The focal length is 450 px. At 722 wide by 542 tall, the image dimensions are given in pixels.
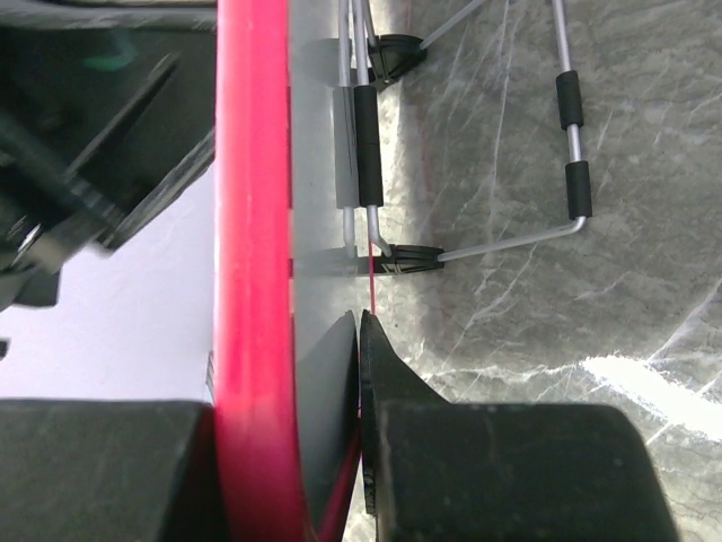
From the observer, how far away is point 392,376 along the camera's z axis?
0.297 feet

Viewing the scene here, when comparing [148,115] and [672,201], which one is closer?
[148,115]

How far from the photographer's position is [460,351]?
11.16 inches

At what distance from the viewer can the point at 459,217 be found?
28.5cm

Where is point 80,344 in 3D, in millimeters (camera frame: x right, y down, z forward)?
(-500, 131, 757)

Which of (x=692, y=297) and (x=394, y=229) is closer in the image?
(x=692, y=297)

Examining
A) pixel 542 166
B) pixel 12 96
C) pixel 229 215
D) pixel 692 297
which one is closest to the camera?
pixel 229 215

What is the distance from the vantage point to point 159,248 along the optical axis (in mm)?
764

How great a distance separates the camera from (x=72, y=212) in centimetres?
13.7

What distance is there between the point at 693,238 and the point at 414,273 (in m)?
0.179

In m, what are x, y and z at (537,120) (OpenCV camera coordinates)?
(0.089, -0.079, 0.235)

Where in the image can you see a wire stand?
(573, 147)

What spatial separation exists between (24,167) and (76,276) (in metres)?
0.696

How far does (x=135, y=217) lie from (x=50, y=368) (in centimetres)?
78.7

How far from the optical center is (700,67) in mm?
171

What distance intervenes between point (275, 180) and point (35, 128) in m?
0.111

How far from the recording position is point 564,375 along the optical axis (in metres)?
0.220

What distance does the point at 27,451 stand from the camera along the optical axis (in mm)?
32
